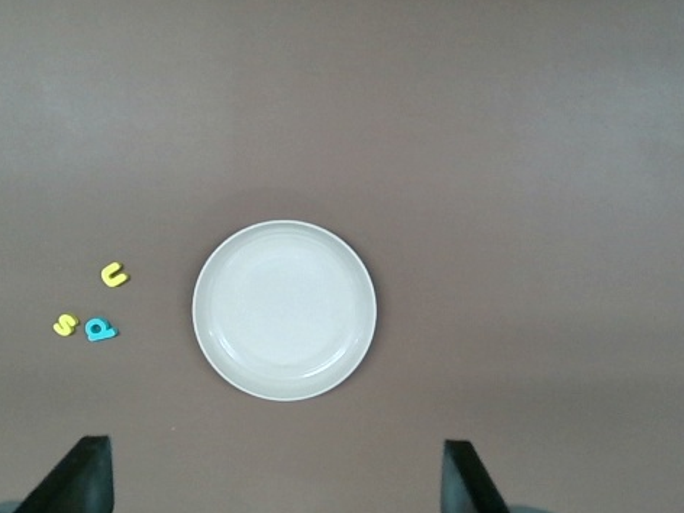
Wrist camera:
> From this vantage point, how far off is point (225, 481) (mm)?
Approximately 646 millimetres.
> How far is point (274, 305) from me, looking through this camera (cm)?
Approximately 61.9 centimetres.
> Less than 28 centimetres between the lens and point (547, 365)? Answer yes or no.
No.
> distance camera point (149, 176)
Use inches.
Approximately 23.9 inches.
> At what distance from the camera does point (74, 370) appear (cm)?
Approximately 62.9 centimetres.
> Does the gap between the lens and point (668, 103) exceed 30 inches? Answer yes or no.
No.
